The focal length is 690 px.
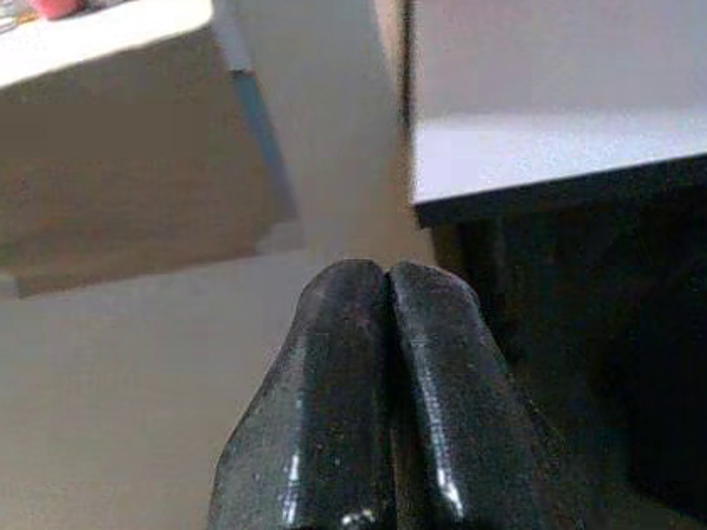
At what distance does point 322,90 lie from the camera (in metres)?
0.465

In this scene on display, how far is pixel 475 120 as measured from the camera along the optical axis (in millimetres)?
410

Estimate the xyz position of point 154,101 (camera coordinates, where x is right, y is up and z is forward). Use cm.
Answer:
(-14.3, 11.7, 48.0)

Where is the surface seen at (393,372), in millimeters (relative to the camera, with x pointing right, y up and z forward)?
(4, -12, 79)

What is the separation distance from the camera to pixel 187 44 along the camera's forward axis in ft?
1.485

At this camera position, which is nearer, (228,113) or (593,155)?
(593,155)

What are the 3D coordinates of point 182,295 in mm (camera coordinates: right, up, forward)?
(-152, -27, 601)

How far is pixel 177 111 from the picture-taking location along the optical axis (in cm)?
48.3

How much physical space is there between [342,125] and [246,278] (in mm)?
170

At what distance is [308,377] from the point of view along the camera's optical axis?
0.069 m

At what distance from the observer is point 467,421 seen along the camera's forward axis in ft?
0.213

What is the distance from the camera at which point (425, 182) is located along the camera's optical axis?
0.361 meters

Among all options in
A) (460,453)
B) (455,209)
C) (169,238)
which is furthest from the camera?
(169,238)

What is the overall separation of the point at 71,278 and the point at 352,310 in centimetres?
58.1

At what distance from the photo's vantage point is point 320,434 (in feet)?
0.208

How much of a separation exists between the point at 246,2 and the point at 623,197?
26.2 centimetres

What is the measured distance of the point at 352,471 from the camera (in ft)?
0.201

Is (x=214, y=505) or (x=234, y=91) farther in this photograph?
(x=234, y=91)

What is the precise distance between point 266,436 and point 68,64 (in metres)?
0.478

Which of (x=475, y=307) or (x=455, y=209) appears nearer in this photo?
(x=475, y=307)

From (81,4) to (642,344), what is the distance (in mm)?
866

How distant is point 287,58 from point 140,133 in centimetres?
12.8

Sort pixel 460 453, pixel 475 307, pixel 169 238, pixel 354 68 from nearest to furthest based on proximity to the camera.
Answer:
pixel 460 453
pixel 475 307
pixel 354 68
pixel 169 238
